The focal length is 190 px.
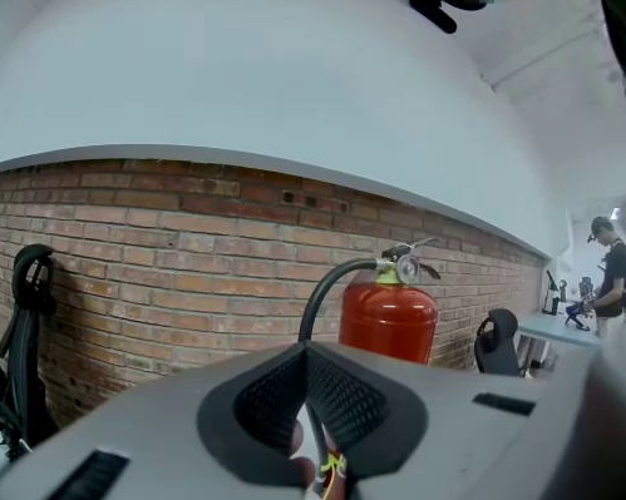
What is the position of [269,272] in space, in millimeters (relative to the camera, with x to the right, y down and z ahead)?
(-133, 69, 564)

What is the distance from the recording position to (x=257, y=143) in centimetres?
41.5

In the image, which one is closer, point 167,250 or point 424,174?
point 167,250

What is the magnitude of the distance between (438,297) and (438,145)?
2.153 ft

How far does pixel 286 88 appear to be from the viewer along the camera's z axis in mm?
432

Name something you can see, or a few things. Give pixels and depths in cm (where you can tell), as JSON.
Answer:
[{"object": "extinguisher", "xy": [389, 310], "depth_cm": 19.9}, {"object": "person", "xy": [616, 273]}]

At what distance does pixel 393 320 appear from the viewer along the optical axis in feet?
0.639

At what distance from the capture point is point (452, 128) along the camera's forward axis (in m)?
0.642

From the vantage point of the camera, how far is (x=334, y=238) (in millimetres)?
632

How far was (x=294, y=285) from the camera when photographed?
0.587 metres

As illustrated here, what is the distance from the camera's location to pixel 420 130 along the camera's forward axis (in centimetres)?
57.7

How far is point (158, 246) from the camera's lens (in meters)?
0.464

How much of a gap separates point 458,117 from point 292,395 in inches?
45.51

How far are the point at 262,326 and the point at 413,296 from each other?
47.5 cm

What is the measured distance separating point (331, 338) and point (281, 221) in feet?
1.421

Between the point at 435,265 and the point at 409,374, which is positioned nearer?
the point at 409,374

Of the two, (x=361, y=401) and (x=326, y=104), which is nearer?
(x=361, y=401)

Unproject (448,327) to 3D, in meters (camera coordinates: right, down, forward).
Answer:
(0.693, 0.395, 0.818)
